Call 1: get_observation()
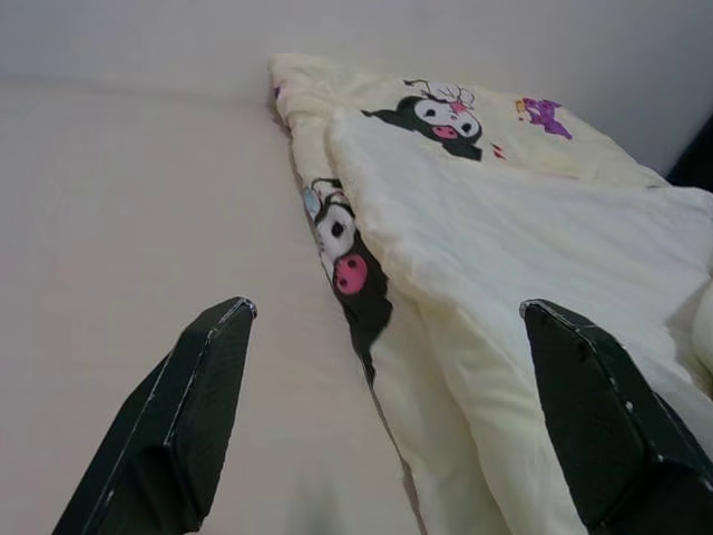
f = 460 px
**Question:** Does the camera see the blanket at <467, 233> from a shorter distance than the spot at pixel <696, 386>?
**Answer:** No.

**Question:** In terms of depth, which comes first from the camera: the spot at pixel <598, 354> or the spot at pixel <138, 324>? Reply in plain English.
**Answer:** the spot at pixel <598, 354>

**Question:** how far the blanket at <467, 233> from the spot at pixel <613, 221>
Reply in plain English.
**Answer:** ~24.2 centimetres

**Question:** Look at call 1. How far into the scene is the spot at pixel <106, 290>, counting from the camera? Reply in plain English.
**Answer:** 38.5 centimetres from the camera.

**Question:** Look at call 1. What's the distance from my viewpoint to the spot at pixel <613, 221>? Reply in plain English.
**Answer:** 59.4 centimetres.

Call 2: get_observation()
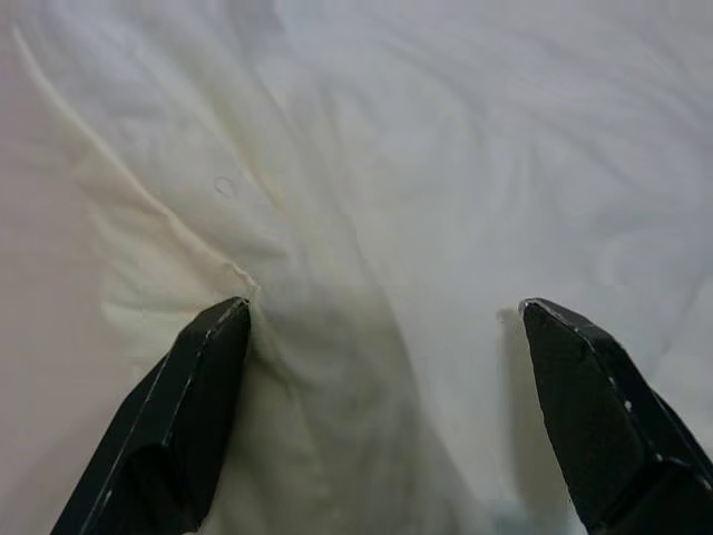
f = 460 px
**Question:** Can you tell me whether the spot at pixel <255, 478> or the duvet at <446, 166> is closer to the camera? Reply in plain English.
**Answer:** The spot at pixel <255, 478> is nearer.

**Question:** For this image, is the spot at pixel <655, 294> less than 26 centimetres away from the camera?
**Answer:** Yes.

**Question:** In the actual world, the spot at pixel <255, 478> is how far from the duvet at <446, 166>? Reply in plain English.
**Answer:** Roughly 10.5 centimetres in a straight line.

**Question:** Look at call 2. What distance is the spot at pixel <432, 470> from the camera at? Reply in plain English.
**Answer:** The spot at pixel <432, 470> sits about 9.7 centimetres away.

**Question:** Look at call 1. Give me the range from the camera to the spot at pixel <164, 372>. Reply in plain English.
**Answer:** 7.6 centimetres, roughly.

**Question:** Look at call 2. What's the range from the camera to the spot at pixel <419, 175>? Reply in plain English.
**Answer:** The depth is 14.4 centimetres.

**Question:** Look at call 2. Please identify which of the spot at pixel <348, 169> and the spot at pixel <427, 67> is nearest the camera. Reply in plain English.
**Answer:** Looks like the spot at pixel <348, 169>.

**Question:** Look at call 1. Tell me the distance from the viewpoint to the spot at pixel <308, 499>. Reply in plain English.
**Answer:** I'd estimate 28.2 centimetres.

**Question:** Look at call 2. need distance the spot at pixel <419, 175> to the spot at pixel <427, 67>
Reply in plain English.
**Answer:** I'd say 5.7 centimetres.

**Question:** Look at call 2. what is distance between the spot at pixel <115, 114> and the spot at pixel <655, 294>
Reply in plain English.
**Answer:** I get 16.2 centimetres.

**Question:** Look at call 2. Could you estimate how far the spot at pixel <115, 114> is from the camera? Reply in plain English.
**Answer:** The depth is 11.9 centimetres.

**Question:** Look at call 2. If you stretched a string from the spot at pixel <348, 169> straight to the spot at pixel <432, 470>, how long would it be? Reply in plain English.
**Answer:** Roughly 8.5 centimetres in a straight line.

